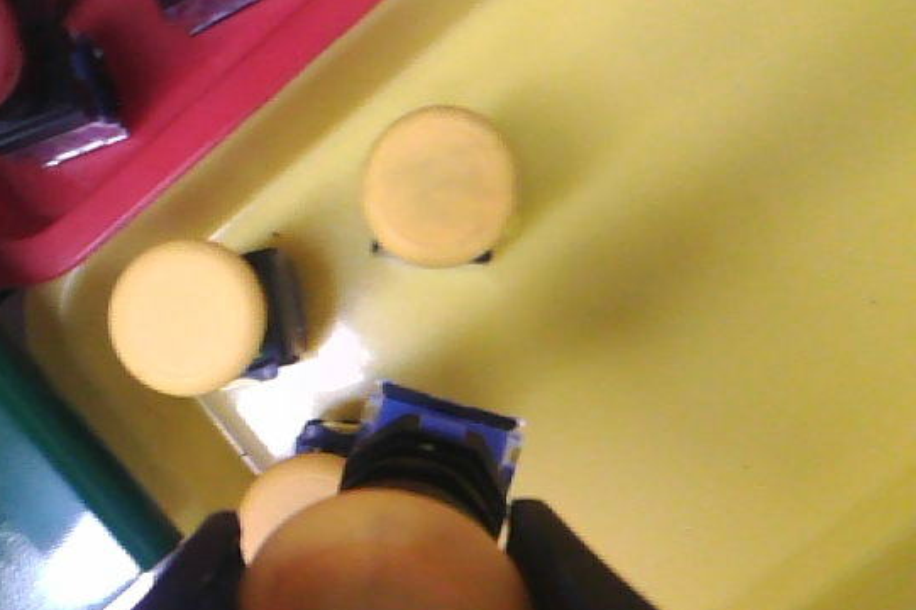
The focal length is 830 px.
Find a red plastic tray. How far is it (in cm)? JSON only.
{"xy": [14, 221], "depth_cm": 27.1}
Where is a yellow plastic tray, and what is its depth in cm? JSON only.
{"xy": [691, 312], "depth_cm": 26.4}
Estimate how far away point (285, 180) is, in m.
0.276
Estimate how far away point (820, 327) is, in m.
0.260
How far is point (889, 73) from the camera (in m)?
0.256
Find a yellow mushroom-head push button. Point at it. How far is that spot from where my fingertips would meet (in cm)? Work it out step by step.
Where the fingertips would meet: pixel (390, 573), depth ≈ 11.7 cm
Yellow mushroom-head push button: pixel (439, 190), depth ≈ 19.9 cm
Forward = object depth − fingertip depth = 19.9 − 11.7 = 8.2 cm
Right of the fingertips ≈ 1.4 cm
Down from the fingertips ≈ -6.9 cm
Straight-line distance = √(forward² + right² + down²) = √(8.2² + 1.4² + (-6.9)²) = 10.8 cm
